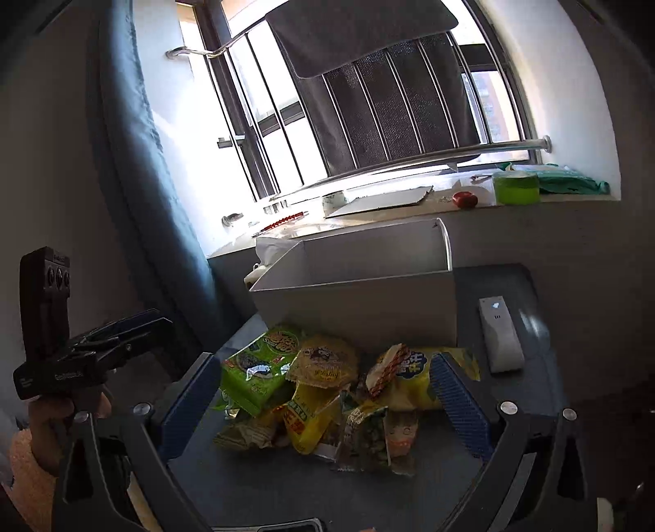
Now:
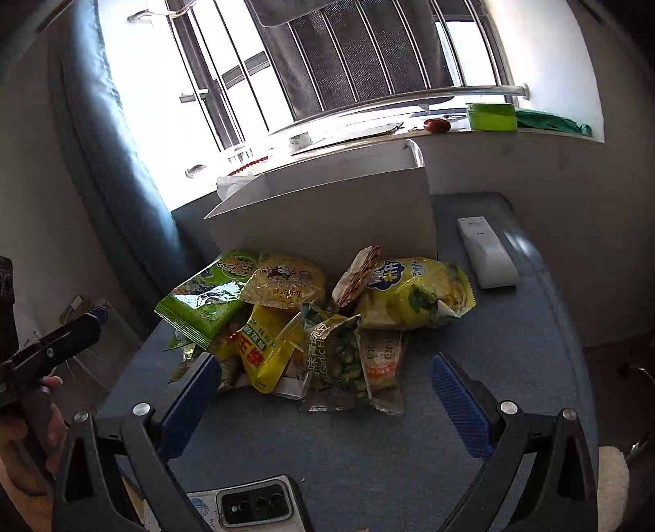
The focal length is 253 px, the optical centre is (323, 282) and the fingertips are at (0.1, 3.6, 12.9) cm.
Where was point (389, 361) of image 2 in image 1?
[407, 437]
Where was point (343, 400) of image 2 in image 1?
[367, 463]
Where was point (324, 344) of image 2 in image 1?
[358, 426]
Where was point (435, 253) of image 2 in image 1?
[454, 340]
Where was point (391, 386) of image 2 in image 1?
[407, 454]
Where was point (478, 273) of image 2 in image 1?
[490, 358]
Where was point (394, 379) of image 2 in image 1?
[409, 450]
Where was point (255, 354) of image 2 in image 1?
[298, 424]
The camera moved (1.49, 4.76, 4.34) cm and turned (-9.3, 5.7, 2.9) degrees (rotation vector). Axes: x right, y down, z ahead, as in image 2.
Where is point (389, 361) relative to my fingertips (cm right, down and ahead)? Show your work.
Same point in image 1: (407, 437)
Lens distortion: too large to triangulate
Depth ≈ 17.8 cm
Right of the camera ≈ 5.0 cm
Down from the camera ≈ 6.0 cm
Offset = (right, down, depth) − fingertips = (5.0, 6.0, 17.8) − (0.1, 3.6, 12.9) = (4.9, 2.4, 4.9) cm
If I closed now, would that point be between the fingertips? no
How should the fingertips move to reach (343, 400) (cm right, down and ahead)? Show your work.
Same point in image 1: (367, 463)
Lens distortion: too large to triangulate
Depth ≈ 17.6 cm
Right of the camera ≈ 1.5 cm
Down from the camera ≈ 9.0 cm
Offset = (right, down, depth) − fingertips = (1.5, 9.0, 17.6) − (0.1, 3.6, 12.9) = (1.4, 5.4, 4.7) cm
If I closed now, would that point be between the fingertips? no
